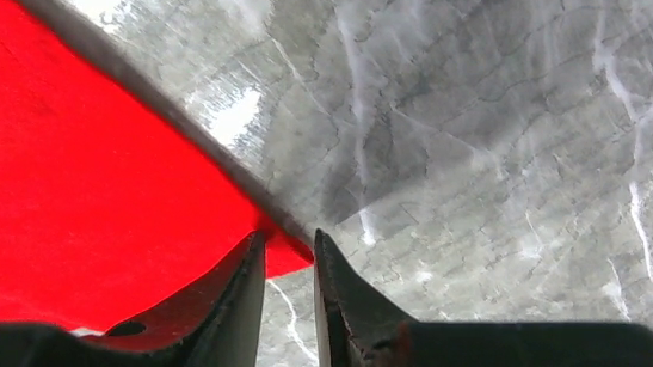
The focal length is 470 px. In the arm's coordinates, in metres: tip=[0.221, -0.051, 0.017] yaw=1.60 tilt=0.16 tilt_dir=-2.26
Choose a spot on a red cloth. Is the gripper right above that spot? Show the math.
Red cloth: at (65, 210)
Going straight down, the gripper lands at: (292, 220)
Offset right in the picture ≈ -0.078 m
Offset up in the picture ≈ 0.000 m
Picture right, in the arm's axes = (cos(yaw), sin(yaw)) = (cos(1.60), sin(1.60)) = (-0.029, 1.000)
Picture up, in the arm's axes = (-sin(yaw), cos(yaw)) = (-1.000, -0.029)
Move = offset right · picture right + offset up · picture up = -0.078 · (-0.029, 1.000) + 0.000 · (-1.000, -0.029) = (0.002, -0.078) m
Target = tip + move = (0.221, -0.051) + (0.002, -0.078) = (0.223, -0.129) m
Distance to move = √(0.002² + (-0.078)²) = 0.078 m
Lined up (within 0.02 m)? 0.078 ≥ 0.02, so no
